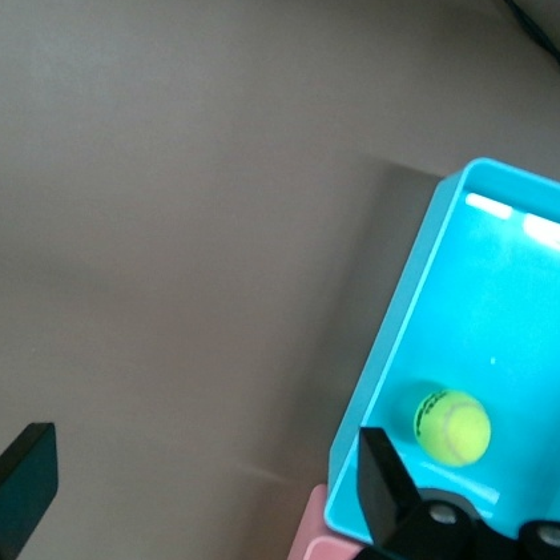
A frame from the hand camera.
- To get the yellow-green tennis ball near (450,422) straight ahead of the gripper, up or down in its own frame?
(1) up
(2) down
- (2)
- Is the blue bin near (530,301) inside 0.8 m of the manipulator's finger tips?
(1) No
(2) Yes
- (2)
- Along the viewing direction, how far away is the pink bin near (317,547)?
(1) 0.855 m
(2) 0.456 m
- (2)
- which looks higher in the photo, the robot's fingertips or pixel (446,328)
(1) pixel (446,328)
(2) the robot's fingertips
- (1)
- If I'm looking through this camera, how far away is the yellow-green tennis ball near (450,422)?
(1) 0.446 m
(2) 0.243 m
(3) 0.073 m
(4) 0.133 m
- (1)
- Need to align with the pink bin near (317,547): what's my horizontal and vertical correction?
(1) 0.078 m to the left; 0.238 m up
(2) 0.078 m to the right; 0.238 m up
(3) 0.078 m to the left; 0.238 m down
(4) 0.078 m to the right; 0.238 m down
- (4)
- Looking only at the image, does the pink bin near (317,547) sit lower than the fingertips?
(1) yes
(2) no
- (1)
